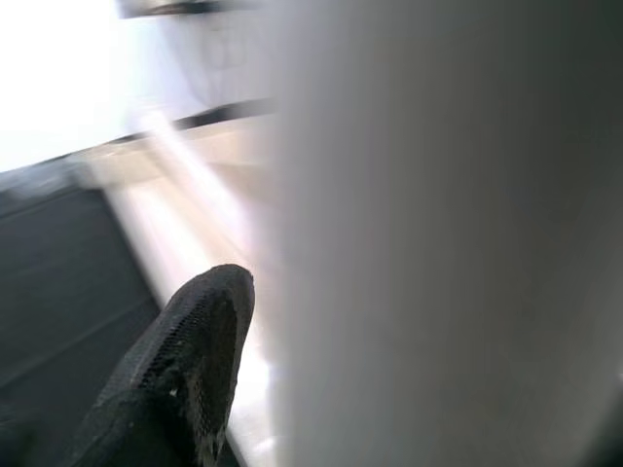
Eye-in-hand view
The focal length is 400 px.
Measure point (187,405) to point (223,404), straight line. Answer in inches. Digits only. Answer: 0.5
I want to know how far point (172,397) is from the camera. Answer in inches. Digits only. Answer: 2.5
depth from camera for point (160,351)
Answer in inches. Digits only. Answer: 2.7
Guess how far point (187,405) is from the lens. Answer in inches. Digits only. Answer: 2.6
